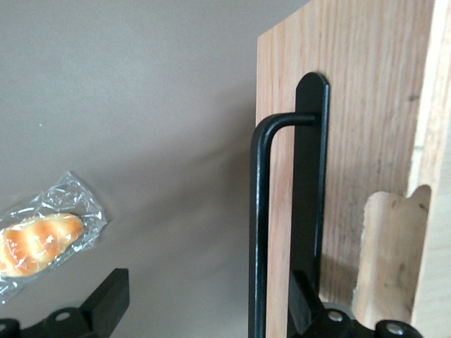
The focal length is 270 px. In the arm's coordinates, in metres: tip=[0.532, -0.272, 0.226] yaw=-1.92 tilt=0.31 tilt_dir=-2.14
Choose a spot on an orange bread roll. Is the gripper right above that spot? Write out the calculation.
Orange bread roll: at (32, 243)
Where the gripper would land: (169, 175)
Gap right in the picture ≈ -0.161 m
Gap up in the picture ≈ -0.060 m
Picture right, in the arm's axes = (cos(yaw), sin(yaw)) = (cos(-1.92), sin(-1.92)) = (-0.342, -0.940)
Picture up, in the arm's axes = (-sin(yaw), cos(yaw)) = (0.940, -0.342)
Move = gap right * picture right + gap up * picture up = -0.161 * (-0.342, -0.940) + (-0.060) * (0.940, -0.342) = (-0.001, 0.172) m
New position = tip + move = (0.532, -0.272) + (-0.001, 0.172) = (0.531, -0.100) m
Distance to move = sqrt((-0.001)^2 + 0.172^2) = 0.172 m
Lined up (within 0.02 m)? 0.172 >= 0.02, so no
